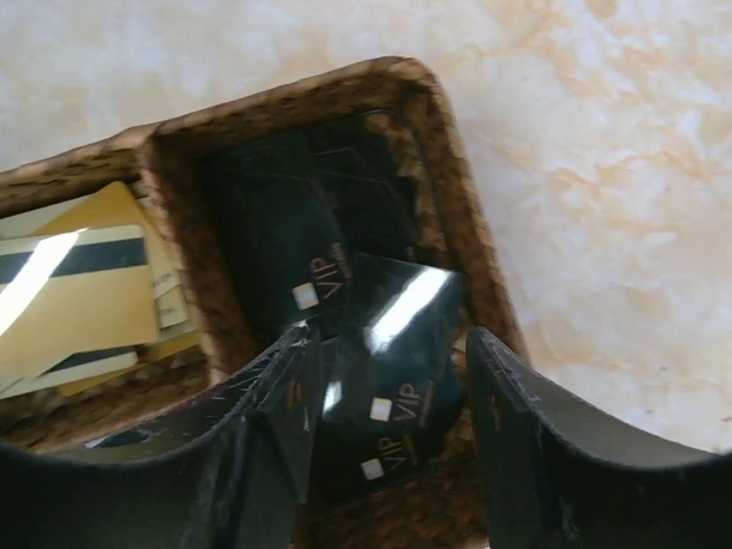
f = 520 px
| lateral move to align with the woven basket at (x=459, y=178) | 2.5 centimeters right |
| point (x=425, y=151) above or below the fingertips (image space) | above |
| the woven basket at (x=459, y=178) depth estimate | 19.7 centimeters |
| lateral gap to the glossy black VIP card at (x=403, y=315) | 0.4 centimeters right |
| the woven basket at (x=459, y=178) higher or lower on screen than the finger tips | higher |
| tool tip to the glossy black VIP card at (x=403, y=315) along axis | 5.8 centimeters |
